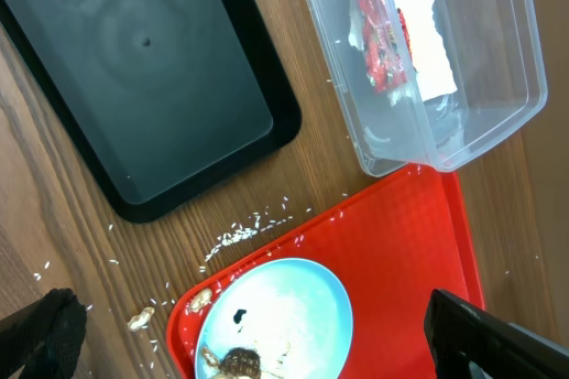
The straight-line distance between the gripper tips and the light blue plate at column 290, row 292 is 306 millimeters.
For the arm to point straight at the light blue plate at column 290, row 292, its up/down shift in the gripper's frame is 206 millimeters down.
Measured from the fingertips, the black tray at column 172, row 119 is 261 millimeters away.
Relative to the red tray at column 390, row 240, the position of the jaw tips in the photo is lower.
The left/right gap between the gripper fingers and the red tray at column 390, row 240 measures 170 millimeters to the right.
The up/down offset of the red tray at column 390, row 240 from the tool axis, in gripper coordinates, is 192 millimeters down.
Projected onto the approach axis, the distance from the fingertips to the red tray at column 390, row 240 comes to 299 millimeters.
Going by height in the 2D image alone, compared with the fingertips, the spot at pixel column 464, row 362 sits lower.
